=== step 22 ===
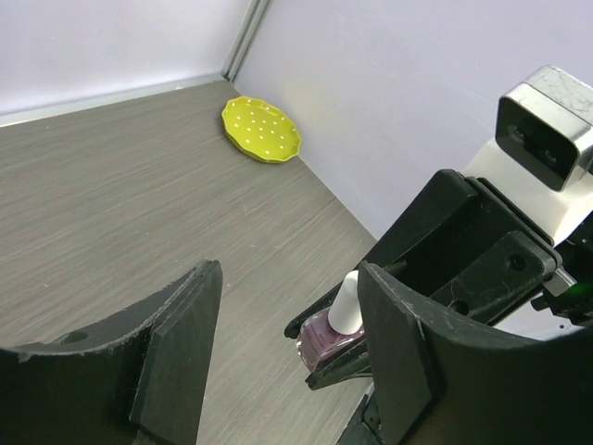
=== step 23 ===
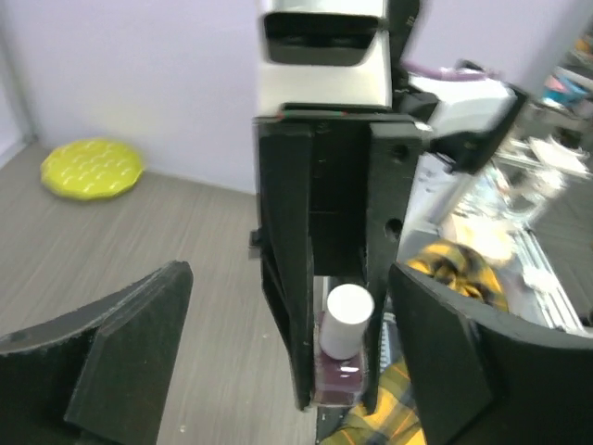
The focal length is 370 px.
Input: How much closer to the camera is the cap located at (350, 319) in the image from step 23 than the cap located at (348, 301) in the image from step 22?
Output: 3.3cm.
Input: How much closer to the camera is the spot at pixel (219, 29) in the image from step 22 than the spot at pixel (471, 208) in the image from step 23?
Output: 13.5cm.
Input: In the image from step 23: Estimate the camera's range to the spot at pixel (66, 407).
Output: ~6.8cm.
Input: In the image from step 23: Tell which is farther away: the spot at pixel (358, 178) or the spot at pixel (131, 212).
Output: The spot at pixel (131, 212).
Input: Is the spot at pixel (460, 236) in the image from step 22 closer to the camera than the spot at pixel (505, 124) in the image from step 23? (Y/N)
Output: Y.
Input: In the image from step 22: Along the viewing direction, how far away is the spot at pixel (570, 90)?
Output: ~14.7cm.
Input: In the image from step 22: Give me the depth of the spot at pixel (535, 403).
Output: ~4.7cm.
